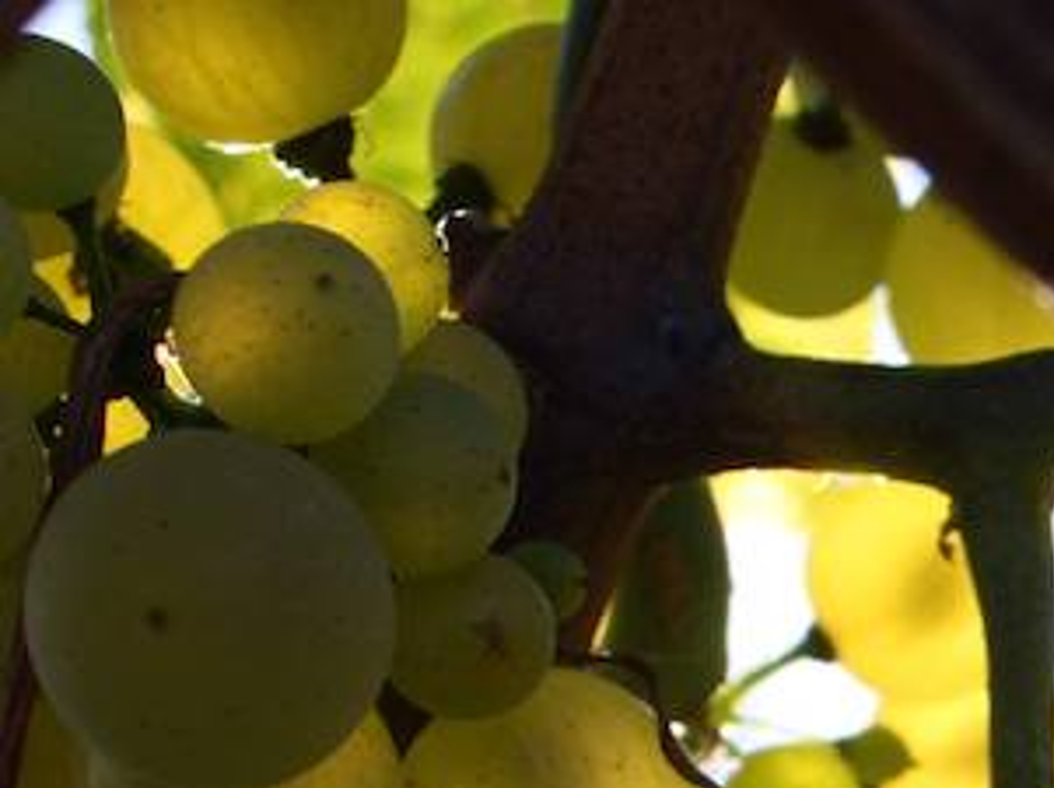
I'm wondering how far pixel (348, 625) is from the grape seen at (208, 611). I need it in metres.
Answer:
0.007m
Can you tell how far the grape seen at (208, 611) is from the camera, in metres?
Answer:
0.195m
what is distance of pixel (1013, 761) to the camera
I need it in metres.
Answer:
0.234m
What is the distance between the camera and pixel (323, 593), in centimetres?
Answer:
19.9cm
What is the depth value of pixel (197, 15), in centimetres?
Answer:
24.2cm
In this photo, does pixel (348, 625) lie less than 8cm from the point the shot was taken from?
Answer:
nope
